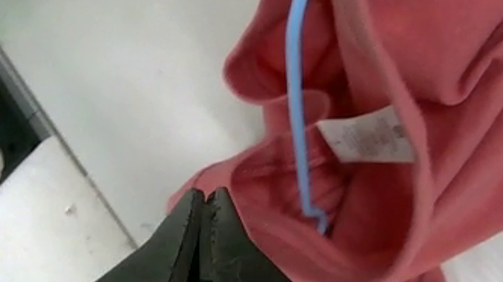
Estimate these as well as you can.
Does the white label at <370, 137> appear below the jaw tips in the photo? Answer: No.
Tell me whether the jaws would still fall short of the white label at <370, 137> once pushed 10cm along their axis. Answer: No
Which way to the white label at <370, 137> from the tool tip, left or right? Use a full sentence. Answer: Relative to the end effector, the white label at <370, 137> falls on the right.
